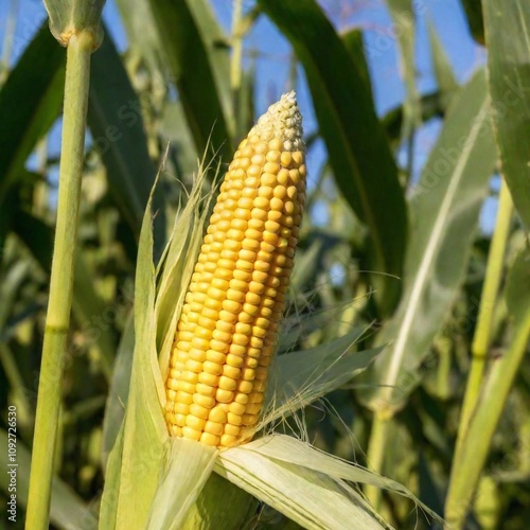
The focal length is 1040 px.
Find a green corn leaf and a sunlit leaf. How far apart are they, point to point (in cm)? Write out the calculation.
Green corn leaf: pixel (139, 411), depth ≈ 47.2 cm
Sunlit leaf: pixel (436, 245), depth ≈ 74.2 cm
Gap in the image plane ≈ 19.7 cm
Depth gap = 74.2 − 47.2 = 27.0 cm
Distance = √(gap in the image plane² + depth gap²) = √(19.7² + 27.0²) = 33.4 cm
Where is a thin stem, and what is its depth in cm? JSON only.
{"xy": [487, 308], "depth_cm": 67.5}
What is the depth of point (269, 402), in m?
0.512
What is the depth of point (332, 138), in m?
0.679
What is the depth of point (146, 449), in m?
0.470
